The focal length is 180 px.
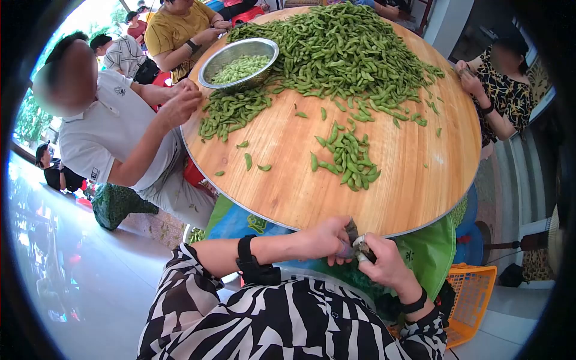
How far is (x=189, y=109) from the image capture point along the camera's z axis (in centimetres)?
39.8

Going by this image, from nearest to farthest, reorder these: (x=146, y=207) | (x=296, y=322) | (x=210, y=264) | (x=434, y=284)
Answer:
(x=296, y=322), (x=210, y=264), (x=434, y=284), (x=146, y=207)

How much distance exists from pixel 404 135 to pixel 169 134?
0.816 meters

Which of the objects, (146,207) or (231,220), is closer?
(231,220)

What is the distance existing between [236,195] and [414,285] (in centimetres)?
40.6

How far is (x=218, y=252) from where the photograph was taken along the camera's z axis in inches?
10.64

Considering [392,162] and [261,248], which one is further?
[392,162]

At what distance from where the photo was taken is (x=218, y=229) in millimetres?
486

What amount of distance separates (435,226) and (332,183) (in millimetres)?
328

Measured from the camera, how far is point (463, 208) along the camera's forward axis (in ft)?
2.123

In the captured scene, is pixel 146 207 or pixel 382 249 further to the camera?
pixel 146 207

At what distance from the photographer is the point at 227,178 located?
1.341 ft

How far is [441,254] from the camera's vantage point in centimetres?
32.5

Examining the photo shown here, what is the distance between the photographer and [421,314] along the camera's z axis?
21.9cm

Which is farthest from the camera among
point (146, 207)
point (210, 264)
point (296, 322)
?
point (146, 207)

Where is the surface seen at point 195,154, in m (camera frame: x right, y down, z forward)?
(-0.252, -0.089, 0.440)

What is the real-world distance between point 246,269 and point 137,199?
133.1 cm

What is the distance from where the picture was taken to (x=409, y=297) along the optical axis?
9.17 inches

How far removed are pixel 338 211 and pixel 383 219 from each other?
0.102 m

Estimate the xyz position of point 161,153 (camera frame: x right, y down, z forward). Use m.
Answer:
(-0.495, -0.131, 0.573)

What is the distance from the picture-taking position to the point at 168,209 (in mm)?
612

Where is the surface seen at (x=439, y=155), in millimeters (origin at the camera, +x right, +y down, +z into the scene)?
(394, -85, 361)

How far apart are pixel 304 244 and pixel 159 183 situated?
656mm
